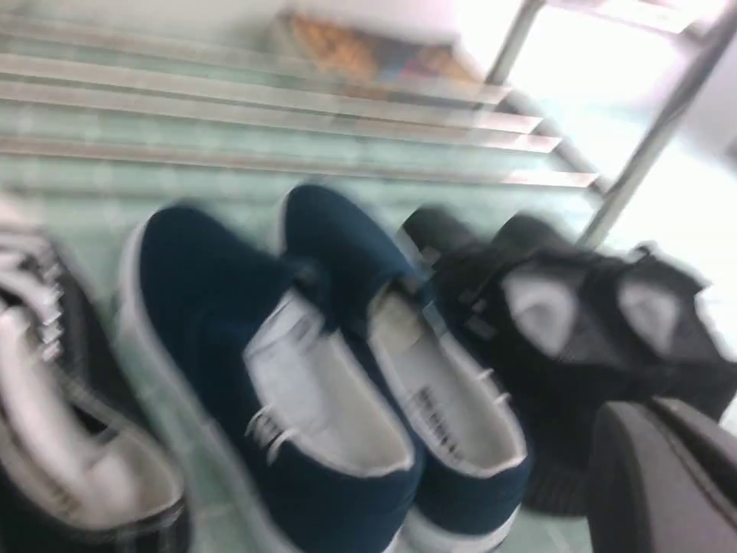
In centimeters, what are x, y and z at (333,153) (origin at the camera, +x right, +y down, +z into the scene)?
(-3.4, -12.2, 68.6)

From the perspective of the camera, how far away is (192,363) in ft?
1.18

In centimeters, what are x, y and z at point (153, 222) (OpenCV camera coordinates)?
(-13.3, -3.4, 43.2)

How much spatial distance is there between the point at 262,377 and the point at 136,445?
9.6 centimetres

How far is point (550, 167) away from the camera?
83.7cm

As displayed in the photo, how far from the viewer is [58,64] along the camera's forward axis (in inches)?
25.29

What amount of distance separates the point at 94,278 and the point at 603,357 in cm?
32.3

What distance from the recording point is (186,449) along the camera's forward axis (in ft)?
1.18

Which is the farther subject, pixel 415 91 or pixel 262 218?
pixel 415 91

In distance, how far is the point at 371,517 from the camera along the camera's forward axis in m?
0.30

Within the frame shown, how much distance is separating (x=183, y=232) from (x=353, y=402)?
0.16 m

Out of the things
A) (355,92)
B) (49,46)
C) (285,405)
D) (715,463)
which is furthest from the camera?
(355,92)

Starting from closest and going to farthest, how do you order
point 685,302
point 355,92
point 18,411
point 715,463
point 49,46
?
point 715,463 → point 18,411 → point 685,302 → point 49,46 → point 355,92

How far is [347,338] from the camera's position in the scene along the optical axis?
375 millimetres

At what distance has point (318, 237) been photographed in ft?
1.39

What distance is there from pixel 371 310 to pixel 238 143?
12.28 inches

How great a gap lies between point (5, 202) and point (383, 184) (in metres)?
0.35

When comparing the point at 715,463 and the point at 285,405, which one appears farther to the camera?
the point at 285,405

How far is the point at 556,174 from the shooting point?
82.3cm

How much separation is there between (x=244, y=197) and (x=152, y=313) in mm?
200

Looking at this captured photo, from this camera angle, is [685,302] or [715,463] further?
[685,302]

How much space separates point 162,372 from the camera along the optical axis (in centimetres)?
37.8

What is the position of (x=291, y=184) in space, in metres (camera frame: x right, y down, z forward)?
(-0.068, -0.081, 0.610)
